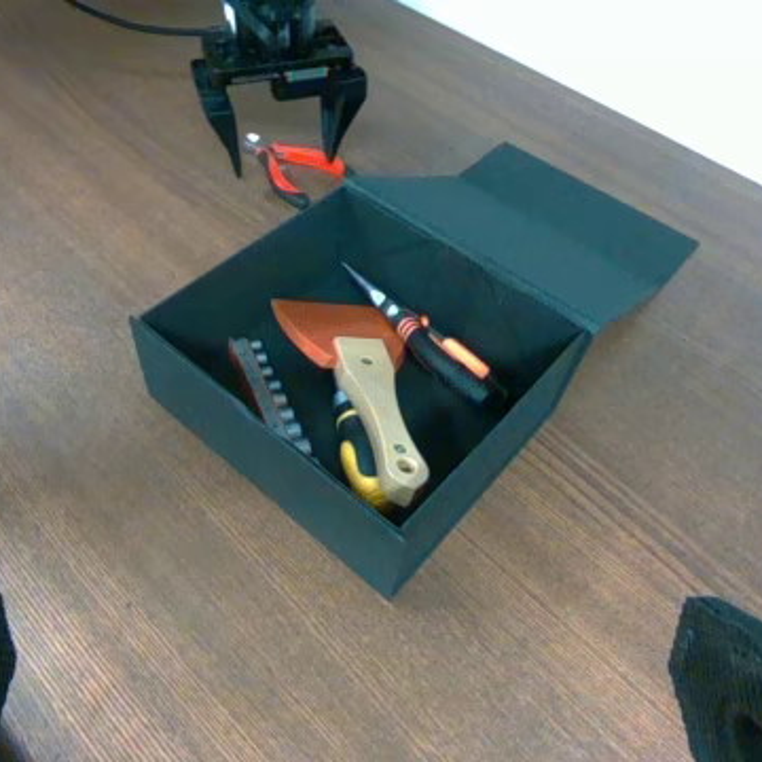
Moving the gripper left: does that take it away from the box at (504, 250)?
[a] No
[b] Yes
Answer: b
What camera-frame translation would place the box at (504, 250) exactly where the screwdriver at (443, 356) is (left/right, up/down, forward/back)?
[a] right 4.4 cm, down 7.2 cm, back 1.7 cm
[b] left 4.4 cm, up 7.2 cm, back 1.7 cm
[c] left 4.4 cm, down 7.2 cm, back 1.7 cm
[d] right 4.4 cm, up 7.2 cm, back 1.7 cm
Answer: c
